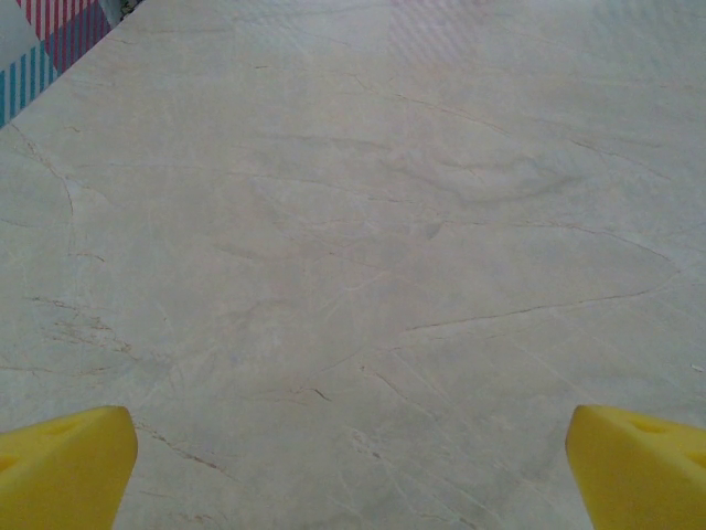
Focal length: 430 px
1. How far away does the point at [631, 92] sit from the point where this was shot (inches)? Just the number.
10.1
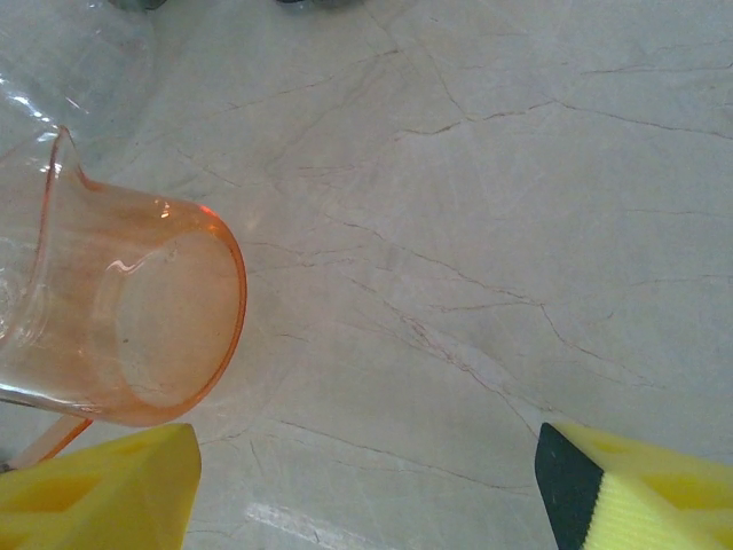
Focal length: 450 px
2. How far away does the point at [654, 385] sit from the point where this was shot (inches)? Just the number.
6.0
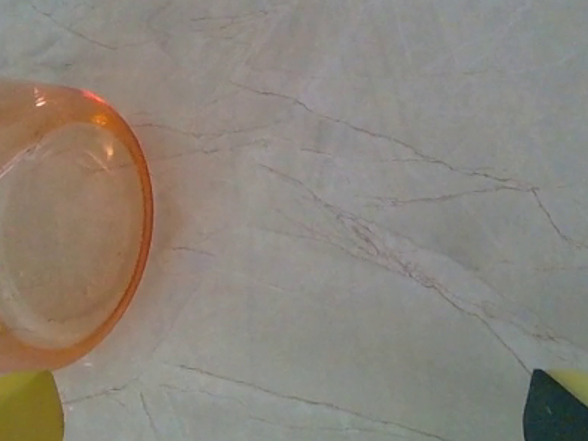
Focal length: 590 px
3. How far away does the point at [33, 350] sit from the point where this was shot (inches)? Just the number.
8.6
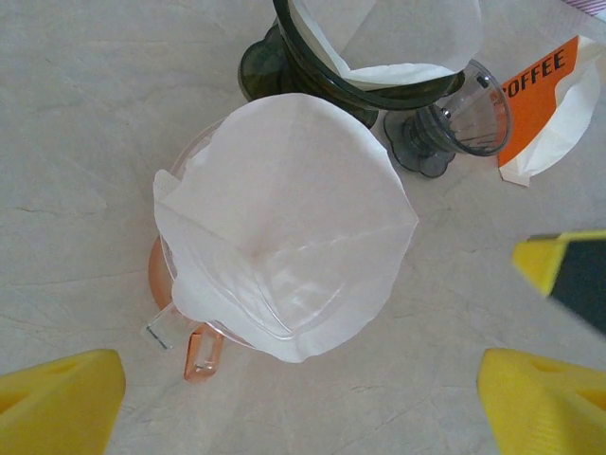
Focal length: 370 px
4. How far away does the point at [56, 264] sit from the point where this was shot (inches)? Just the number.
10.4
